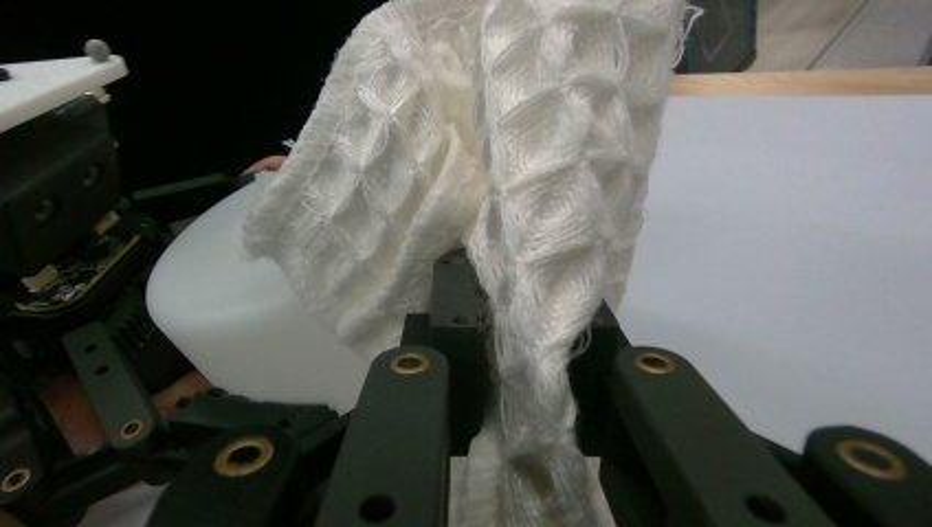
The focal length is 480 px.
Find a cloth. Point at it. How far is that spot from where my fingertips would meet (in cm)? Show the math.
Where the fingertips would meet: pixel (503, 290), depth ≈ 11.2 cm
Cloth: pixel (495, 187), depth ≈ 8.1 cm
Forward = object depth − fingertip depth = 8.1 − 11.2 = -3.1 cm
Right of the fingertips ≈ -0.4 cm
Down from the fingertips ≈ -1.9 cm
Total distance = √(forward² + right² + down²) = √((-3.1)² + (-0.4)² + (-1.9)²) = 3.7 cm
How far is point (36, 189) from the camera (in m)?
0.12
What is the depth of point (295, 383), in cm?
13.3
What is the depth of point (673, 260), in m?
0.26
